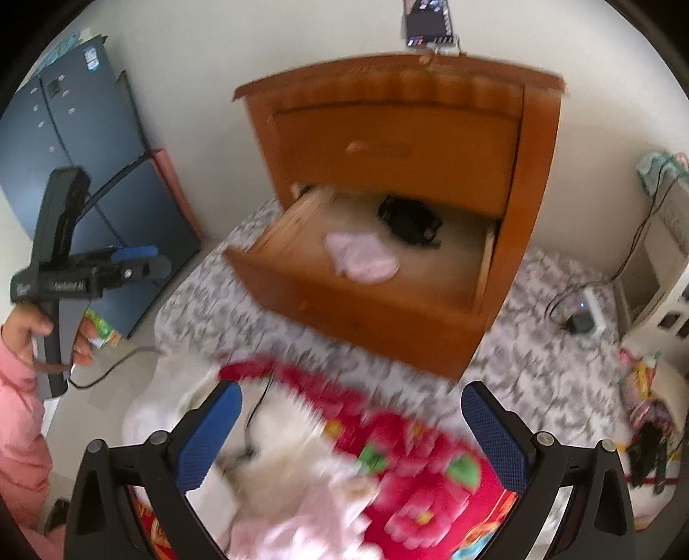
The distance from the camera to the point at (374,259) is 41 centimeters.
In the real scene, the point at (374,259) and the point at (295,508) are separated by 35 centimeters, point to point.
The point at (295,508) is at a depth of 14 centimeters.
